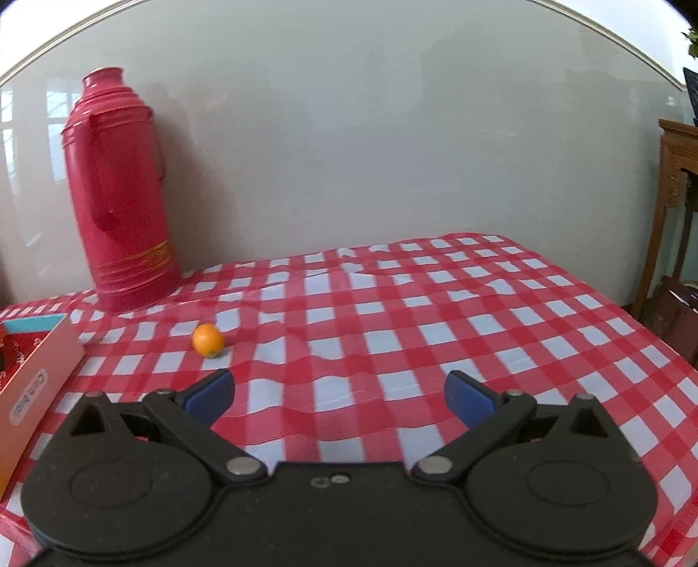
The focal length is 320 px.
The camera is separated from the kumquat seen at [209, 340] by 0.29 meters.
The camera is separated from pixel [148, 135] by 0.36 meters.
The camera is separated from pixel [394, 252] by 0.50 meters.
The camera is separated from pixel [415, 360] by 0.27 meters.
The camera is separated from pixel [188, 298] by 0.42 meters.
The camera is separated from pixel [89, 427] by 0.07 meters.
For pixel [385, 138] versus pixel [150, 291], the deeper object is pixel [385, 138].
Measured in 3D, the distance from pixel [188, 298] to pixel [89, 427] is 0.38 meters.
